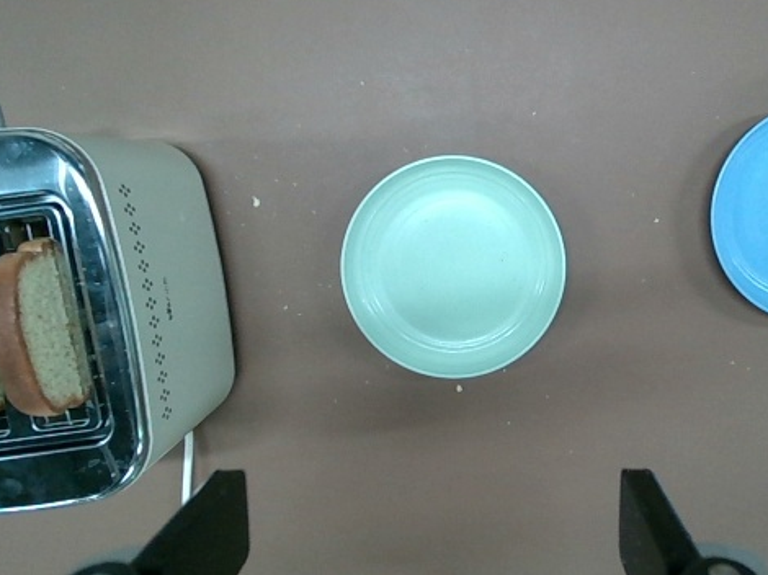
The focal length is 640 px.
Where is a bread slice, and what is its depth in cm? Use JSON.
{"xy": [36, 343], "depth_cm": 37.0}
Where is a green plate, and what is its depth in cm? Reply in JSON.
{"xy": [455, 252], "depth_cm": 57.7}
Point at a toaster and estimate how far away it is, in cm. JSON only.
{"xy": [123, 203], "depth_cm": 42.6}
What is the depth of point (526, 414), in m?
0.60
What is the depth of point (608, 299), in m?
0.59
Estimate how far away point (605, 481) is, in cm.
60.9
